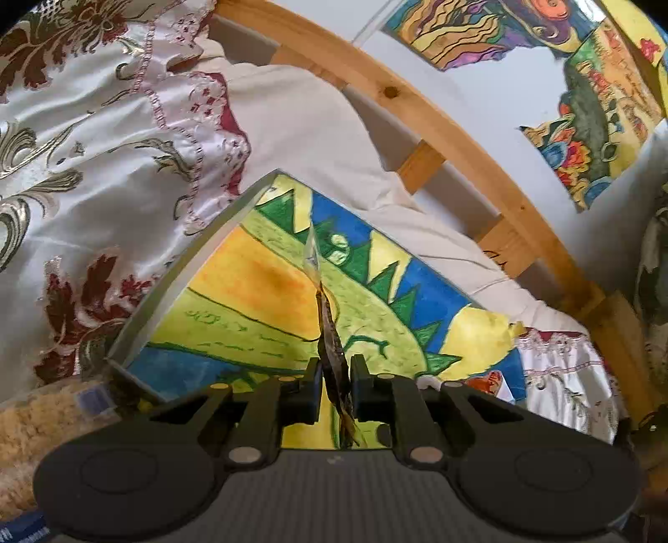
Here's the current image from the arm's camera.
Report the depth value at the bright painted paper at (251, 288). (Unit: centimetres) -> Maybe 23.2 centimetres.
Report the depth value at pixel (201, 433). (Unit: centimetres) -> Maybe 6.4 centimetres.
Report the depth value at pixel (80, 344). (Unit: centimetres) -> Maybe 12.7 centimetres.
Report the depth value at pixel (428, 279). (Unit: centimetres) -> Maybe 35.0 centimetres.
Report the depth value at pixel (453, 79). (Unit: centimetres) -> Maybe 39.6 centimetres.
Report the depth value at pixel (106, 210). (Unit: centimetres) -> Maybe 14.4 centimetres.
